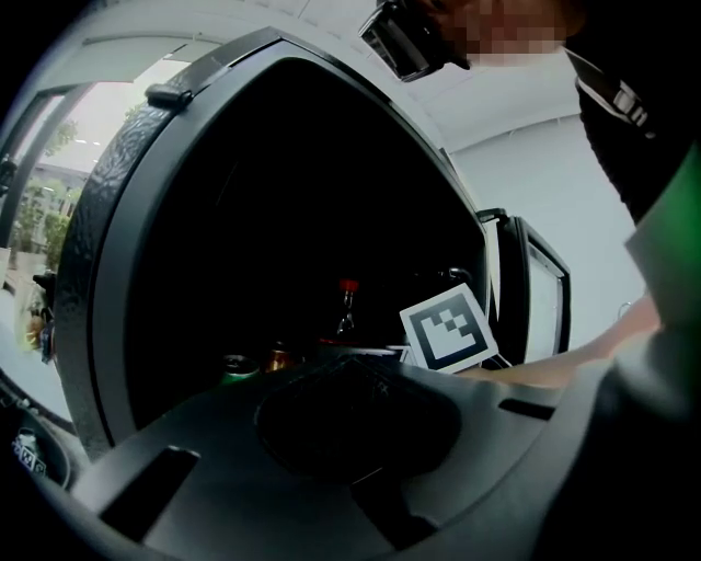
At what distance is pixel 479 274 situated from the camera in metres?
0.217

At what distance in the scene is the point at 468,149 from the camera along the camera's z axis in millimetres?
1352

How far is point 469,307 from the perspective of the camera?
0.505 feet

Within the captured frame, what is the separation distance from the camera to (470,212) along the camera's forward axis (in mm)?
177

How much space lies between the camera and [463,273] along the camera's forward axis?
8.92 inches

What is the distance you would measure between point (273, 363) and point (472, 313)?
0.909 ft

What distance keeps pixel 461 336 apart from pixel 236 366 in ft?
0.832

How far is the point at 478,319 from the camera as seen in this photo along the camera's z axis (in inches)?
5.70

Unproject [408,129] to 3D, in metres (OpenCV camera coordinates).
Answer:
(0.045, -0.116, 0.100)

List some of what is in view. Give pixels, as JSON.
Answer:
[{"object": "black fridge", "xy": [121, 219]}]

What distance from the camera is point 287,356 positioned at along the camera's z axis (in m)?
0.240

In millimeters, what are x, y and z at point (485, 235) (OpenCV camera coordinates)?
(217, -69, 219)

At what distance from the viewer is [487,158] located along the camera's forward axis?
1.178 m
